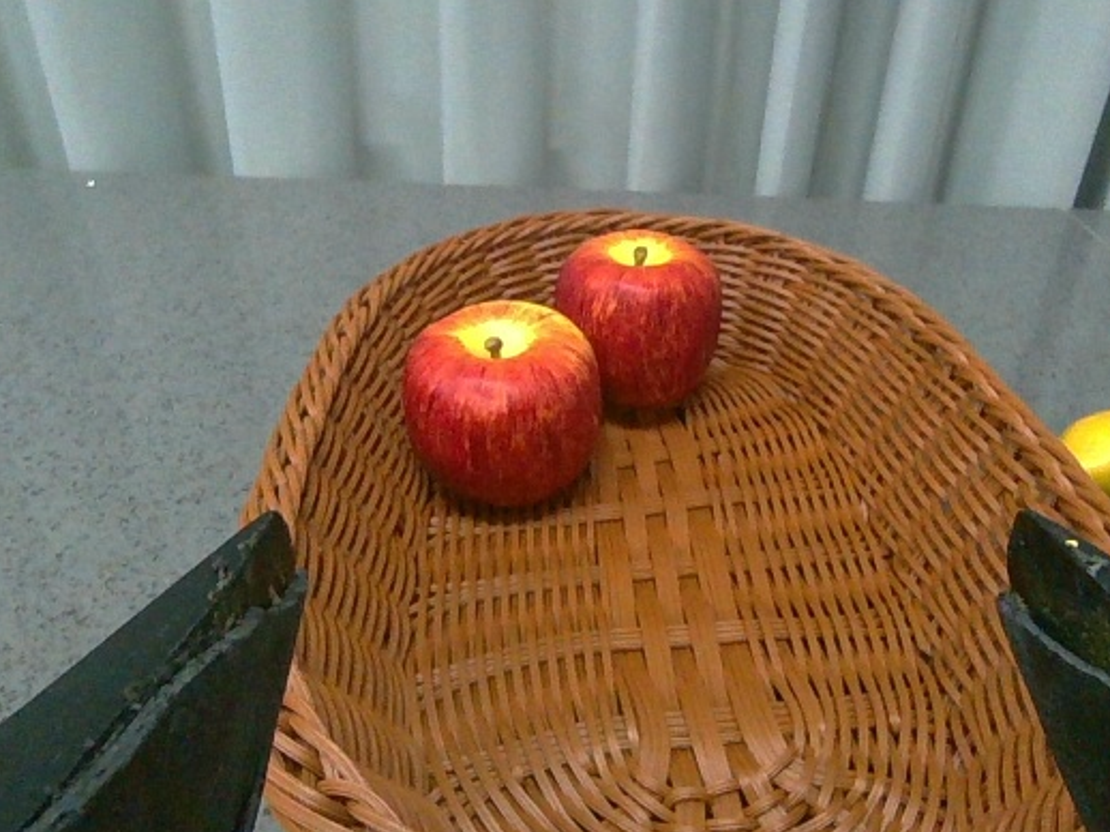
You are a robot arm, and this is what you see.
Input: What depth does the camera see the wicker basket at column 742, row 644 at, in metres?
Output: Around 0.263 metres.
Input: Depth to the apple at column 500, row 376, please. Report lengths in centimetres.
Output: Around 28.1 centimetres.
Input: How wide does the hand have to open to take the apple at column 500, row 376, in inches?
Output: Around 2.7 inches.
